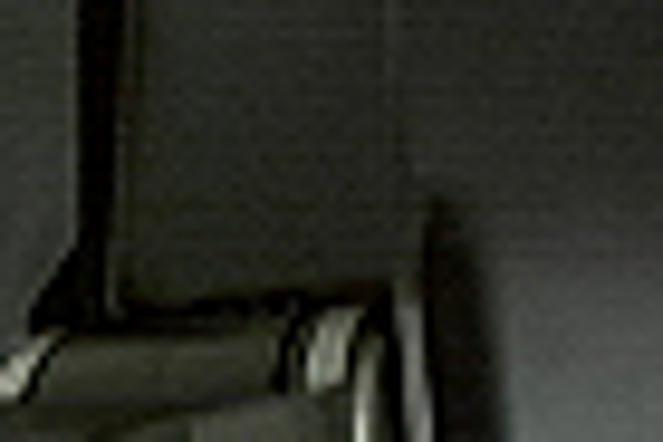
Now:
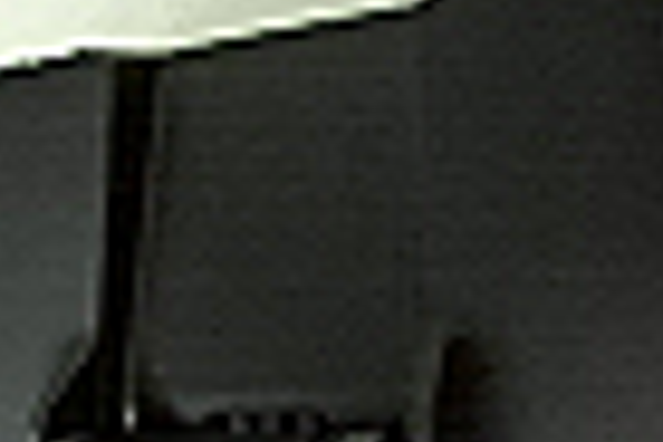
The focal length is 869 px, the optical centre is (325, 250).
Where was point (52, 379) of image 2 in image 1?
[33, 274]
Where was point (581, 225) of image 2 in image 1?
[561, 87]
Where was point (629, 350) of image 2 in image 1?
[611, 211]
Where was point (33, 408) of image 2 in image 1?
[15, 302]
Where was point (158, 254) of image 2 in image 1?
[134, 145]
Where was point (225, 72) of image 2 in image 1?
out of view
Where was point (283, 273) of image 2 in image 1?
[261, 157]
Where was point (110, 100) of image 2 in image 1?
out of view
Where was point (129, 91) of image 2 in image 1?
out of view
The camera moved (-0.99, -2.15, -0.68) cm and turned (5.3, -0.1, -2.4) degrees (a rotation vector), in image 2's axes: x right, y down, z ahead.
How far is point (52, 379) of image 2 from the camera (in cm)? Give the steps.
In image 1: (33, 274)
Lens distortion: small
Without the rotation = (33, 274) rotated by (-5.3, 0.1, 2.4) degrees = (30, 342)
Parallax in y = 342 − 379 = -37 px
Pixels from centre = 342 − 250 = 92 px
Depth = (focal length × move down − pixels from centre × move ahead) ÷ parallax = (869 × (-2.15) − 92 × (-0.68)) ÷ (-37) = (-1868.35 − (-62.56)) ÷ (-37) = -1805.79 ÷ (-37) = 48.8 cm
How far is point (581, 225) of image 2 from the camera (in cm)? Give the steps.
In image 1: (561, 87)
Lens distortion: small
Without the rotation = (561, 87) rotated by (-5.3, 0.1, 2.4) degrees = (565, 179)
Parallax in y = 179 − 225 = -46 px
Pixels from centre = 179 − 250 = -71 px
Depth = (focal length × move down − pixels from centre × move ahead) ÷ parallax = (869 × (-2.15) − (-71) × (-0.68)) ÷ (-46) = (-1868.35 − 48.28) ÷ (-46) = -1916.63 ÷ (-46) = 41.7 cm
